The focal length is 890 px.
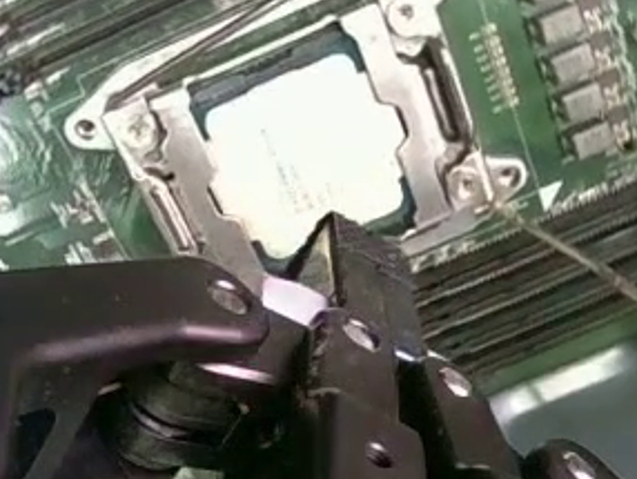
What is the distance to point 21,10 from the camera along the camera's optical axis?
8.21 inches

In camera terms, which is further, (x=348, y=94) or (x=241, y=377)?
(x=348, y=94)

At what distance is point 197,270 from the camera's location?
0.387 feet

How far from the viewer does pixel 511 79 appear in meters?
0.231

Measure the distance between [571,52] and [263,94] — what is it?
7.7cm

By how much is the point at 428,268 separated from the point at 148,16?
100 millimetres

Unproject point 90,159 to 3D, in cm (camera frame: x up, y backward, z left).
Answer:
(2.0, -22.6, 5.8)

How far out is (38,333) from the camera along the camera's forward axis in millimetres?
90

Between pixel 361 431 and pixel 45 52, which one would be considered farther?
pixel 45 52

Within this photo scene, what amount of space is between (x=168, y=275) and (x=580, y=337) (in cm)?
17.7

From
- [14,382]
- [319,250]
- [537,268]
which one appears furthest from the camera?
[537,268]

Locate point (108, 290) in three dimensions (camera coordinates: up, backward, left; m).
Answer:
(-0.006, -0.104, 0.025)

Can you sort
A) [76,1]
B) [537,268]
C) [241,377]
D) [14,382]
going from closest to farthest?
[14,382]
[241,377]
[76,1]
[537,268]

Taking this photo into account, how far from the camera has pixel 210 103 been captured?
219 mm

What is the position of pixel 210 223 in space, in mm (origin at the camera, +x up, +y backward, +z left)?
(4, -230, 28)

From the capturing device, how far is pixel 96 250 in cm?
23.5

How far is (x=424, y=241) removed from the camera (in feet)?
0.799

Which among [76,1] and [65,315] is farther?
[76,1]

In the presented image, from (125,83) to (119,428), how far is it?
5.01 inches

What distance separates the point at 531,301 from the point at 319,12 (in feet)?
0.331

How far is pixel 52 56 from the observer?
0.702 feet

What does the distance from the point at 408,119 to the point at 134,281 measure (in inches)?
5.10

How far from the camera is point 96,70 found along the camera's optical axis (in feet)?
0.713
